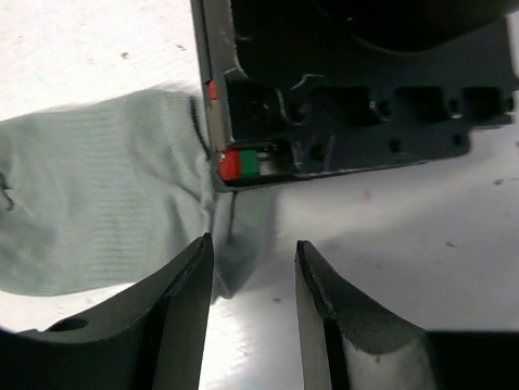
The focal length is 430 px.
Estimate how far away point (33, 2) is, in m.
0.20
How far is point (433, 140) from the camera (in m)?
0.10
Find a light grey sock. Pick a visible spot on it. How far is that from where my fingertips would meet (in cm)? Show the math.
Where the fingertips would meet: pixel (254, 249), depth ≈ 14.9 cm
Light grey sock: pixel (78, 200), depth ≈ 18.8 cm
Forward = object depth − fingertip depth = 18.8 − 14.9 = 3.9 cm
Right of the fingertips ≈ -8.0 cm
Down from the fingertips ≈ -1.7 cm
Total distance = √(forward² + right² + down²) = √(3.9² + (-8.0)² + (-1.7)²) = 9.1 cm
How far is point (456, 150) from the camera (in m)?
0.10
